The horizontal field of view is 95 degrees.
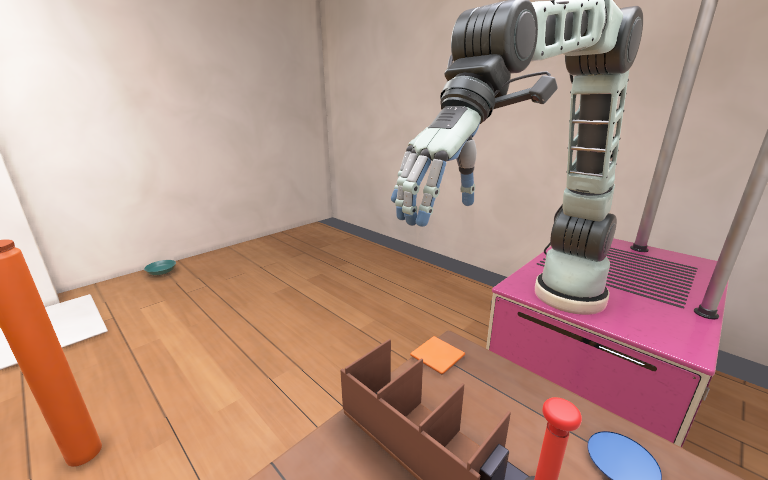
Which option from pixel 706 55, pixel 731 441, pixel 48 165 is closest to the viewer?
pixel 731 441

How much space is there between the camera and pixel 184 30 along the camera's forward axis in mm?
2415

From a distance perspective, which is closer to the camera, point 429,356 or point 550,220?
point 429,356

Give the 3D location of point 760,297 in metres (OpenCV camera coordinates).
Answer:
(1.706, 0.261, 1.591)

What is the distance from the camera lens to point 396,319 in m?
2.000

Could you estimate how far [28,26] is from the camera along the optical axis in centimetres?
191.1

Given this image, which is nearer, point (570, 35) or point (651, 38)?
point (570, 35)

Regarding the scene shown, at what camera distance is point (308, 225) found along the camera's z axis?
3.526 m

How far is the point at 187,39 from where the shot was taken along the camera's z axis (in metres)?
2.441

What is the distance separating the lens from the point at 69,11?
2.005 meters

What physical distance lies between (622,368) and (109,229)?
292.9cm

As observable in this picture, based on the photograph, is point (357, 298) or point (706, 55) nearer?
point (706, 55)

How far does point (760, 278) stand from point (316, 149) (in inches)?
124.49

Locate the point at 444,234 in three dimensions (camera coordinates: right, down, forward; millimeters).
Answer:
(477, -43, 2770)

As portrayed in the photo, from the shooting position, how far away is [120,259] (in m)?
2.489

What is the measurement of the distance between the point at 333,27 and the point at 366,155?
1.113 metres

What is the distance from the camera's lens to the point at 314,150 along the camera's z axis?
3402mm

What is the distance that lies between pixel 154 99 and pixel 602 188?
8.973ft

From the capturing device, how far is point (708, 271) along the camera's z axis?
3.866 feet

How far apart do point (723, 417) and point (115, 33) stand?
3664 millimetres

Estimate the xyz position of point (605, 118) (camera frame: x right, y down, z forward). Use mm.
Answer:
(472, -259, 749)

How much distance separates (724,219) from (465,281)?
4.396 feet

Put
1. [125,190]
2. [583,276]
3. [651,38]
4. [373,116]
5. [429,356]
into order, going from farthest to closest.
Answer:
[373,116], [125,190], [651,38], [583,276], [429,356]
